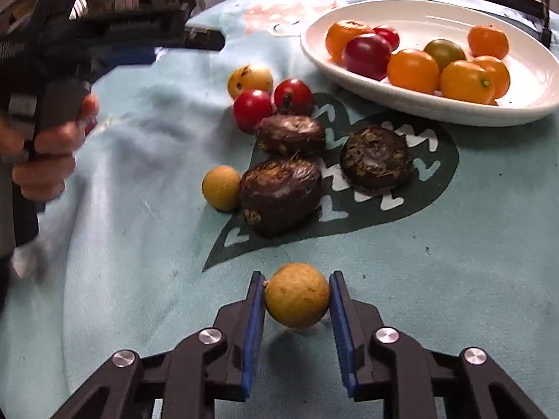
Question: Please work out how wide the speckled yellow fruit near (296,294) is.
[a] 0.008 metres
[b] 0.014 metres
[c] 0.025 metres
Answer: c

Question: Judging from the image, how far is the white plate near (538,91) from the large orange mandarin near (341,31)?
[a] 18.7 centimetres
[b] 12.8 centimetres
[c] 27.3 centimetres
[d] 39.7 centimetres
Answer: a

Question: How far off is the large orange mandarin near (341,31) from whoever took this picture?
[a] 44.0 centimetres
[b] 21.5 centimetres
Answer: b

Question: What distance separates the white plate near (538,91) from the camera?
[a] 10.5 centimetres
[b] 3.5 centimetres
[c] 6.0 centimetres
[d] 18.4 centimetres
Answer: d

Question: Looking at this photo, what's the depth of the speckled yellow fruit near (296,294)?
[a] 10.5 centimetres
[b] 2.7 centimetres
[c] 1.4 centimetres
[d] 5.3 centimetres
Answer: a

